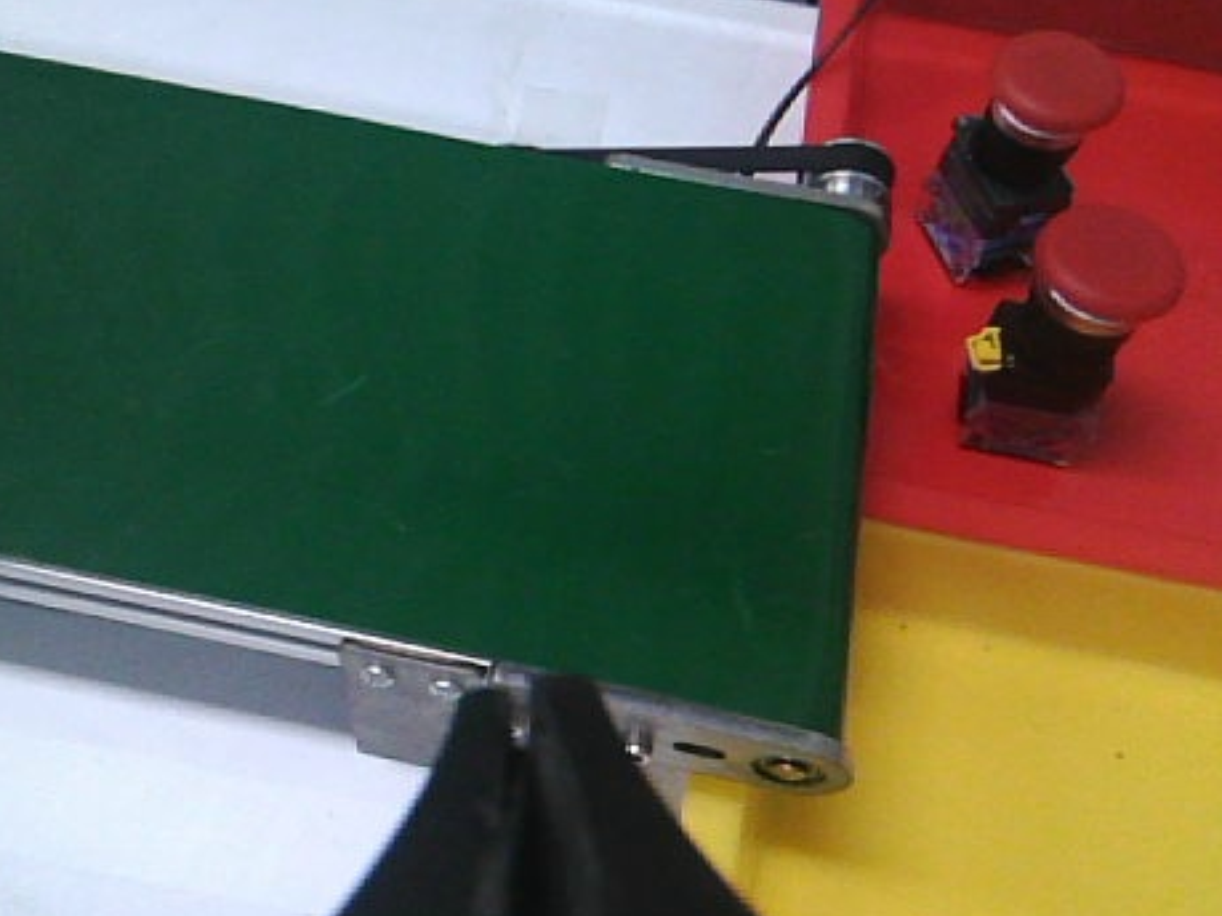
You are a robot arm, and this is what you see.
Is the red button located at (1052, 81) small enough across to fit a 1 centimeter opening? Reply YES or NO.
NO
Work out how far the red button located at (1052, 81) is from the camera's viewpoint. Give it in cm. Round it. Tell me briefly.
The camera is 38 centimeters from the red button located at (1052, 81).
